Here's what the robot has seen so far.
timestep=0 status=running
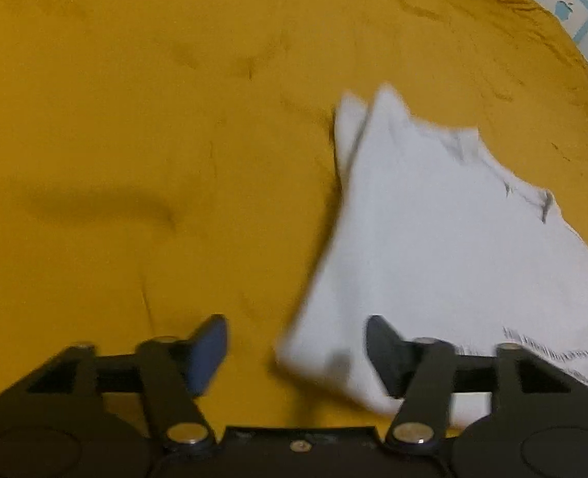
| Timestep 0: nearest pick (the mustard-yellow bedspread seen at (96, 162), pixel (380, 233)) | The mustard-yellow bedspread seen at (96, 162) |
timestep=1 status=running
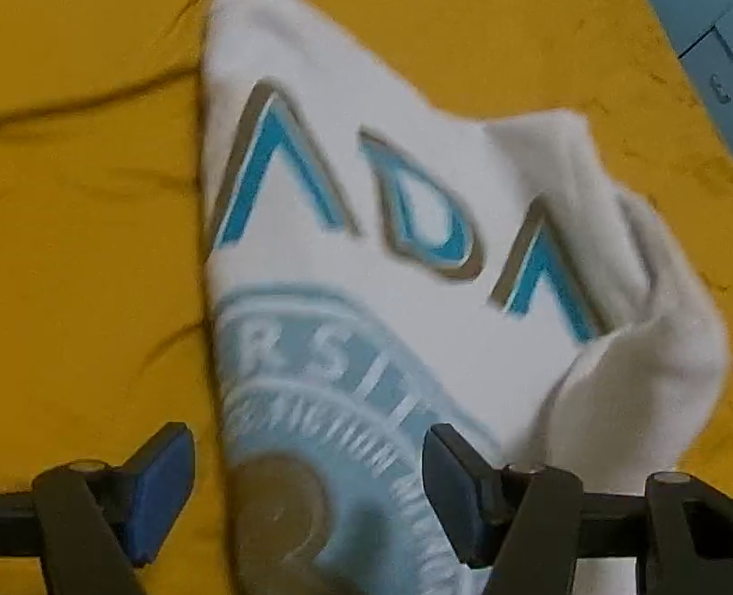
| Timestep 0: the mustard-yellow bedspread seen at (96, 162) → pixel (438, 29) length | 78.5 cm |
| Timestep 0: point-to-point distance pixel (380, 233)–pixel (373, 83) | 22.8 cm |
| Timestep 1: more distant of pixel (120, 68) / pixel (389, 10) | Pixel (389, 10) |
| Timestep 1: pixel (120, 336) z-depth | 21.6 cm |
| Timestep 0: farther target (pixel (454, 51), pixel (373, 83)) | Pixel (454, 51) |
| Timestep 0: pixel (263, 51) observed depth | 33.6 cm |
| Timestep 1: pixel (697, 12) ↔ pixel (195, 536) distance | 209.0 cm |
